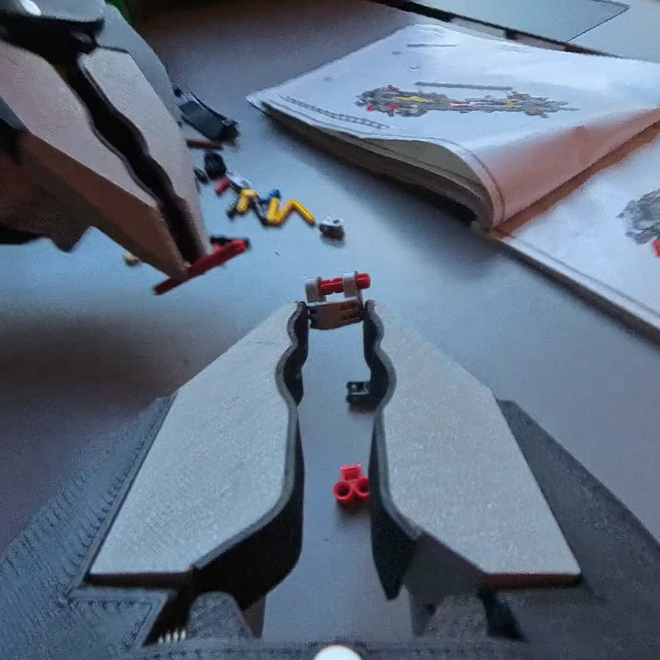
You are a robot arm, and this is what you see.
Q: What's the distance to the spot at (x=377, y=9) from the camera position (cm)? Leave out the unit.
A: 52.8
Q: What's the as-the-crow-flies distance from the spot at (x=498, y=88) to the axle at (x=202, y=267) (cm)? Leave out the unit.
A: 29.3
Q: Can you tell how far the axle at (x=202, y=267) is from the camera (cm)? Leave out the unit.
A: 16.9
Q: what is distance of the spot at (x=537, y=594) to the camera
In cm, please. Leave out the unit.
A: 6.0
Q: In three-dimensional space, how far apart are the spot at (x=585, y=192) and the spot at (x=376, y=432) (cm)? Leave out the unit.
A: 25.1
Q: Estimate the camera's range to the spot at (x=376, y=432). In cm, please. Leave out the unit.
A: 9.0
